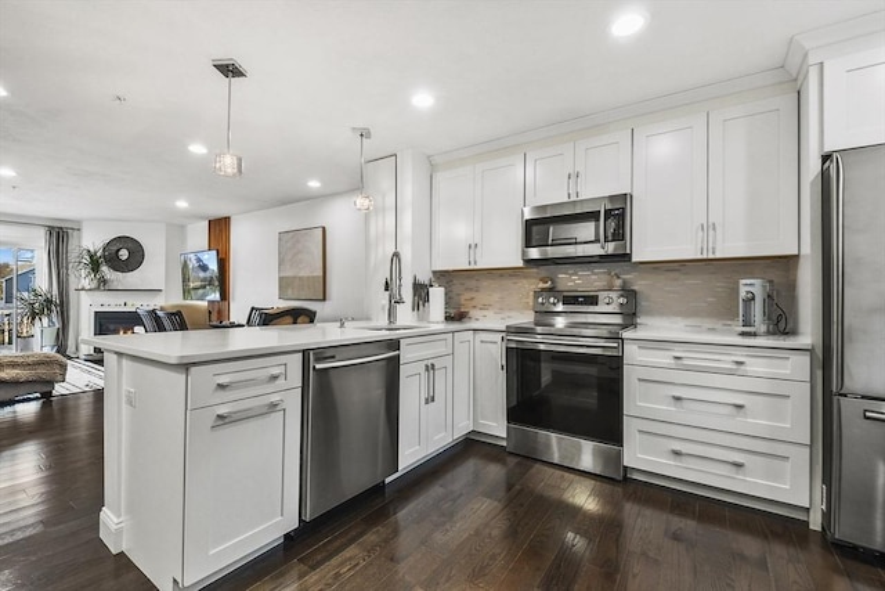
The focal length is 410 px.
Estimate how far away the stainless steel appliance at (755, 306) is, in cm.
242.7
